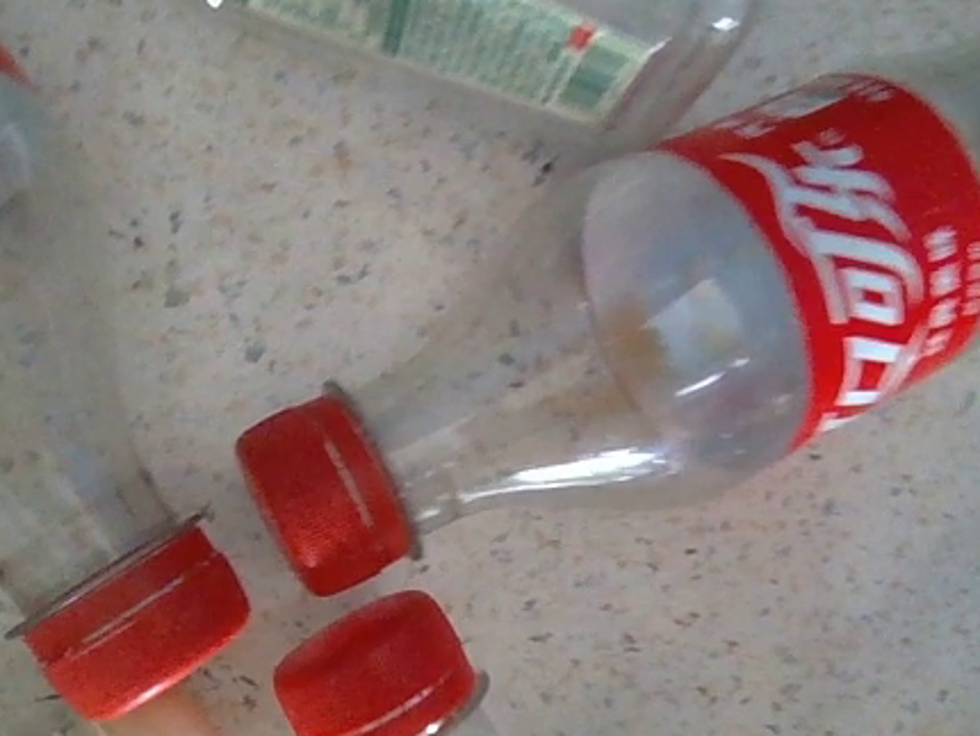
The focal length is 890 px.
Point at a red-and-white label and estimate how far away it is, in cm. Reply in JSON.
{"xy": [862, 192], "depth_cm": 14.2}
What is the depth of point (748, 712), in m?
0.204
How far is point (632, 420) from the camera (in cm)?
14.7
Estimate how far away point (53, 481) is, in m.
0.159
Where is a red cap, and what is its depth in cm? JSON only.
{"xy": [115, 648], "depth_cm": 12.2}
